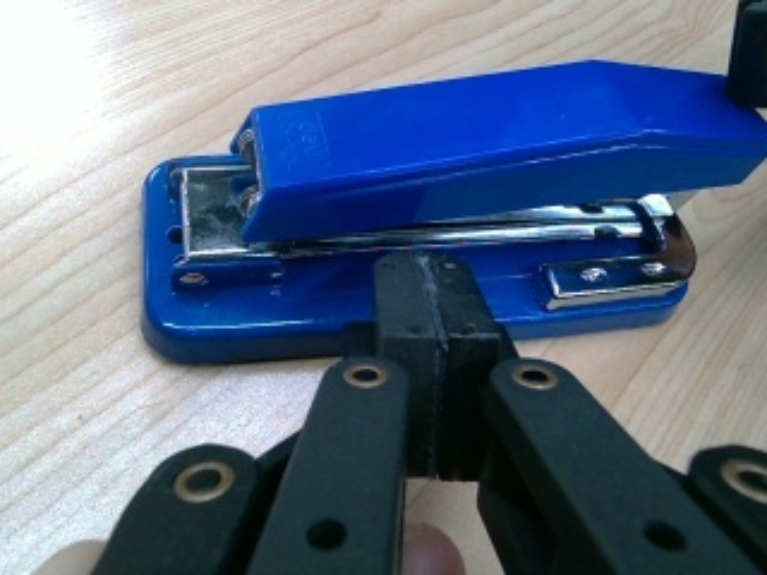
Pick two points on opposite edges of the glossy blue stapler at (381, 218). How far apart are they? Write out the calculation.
Real size: about 12.5 cm
Edges: (144, 244), (740, 180)
Size in the image = sqrt((740 - 144)^2 + (244 - 180)^2) = 599 px
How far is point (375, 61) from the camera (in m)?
0.173
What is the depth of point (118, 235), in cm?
12.0
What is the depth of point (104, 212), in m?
0.122
